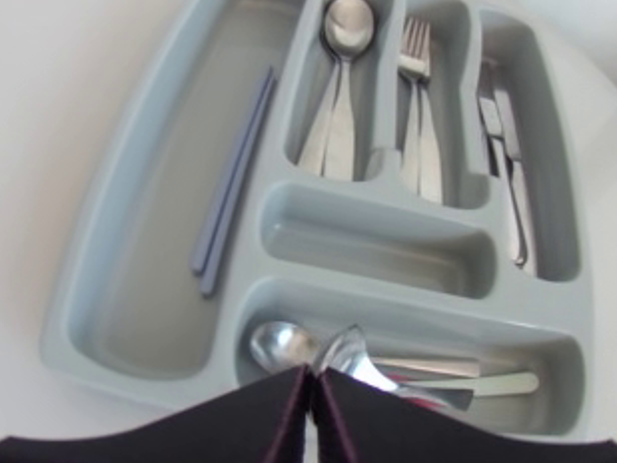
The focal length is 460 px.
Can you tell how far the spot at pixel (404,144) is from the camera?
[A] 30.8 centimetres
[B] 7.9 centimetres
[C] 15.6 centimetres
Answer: [A] 30.8 centimetres
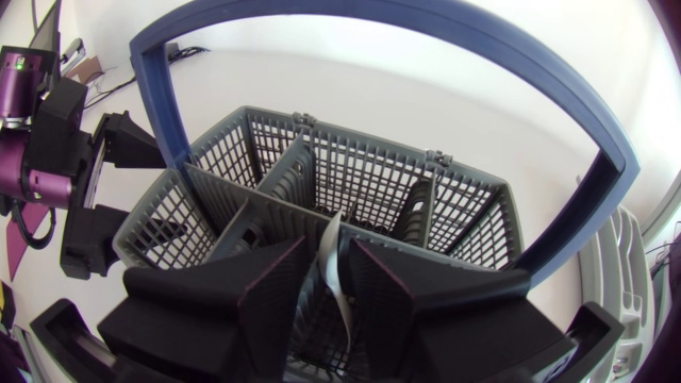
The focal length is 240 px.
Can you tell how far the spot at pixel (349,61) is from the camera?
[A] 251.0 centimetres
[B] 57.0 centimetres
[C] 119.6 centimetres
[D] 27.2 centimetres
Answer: [B] 57.0 centimetres
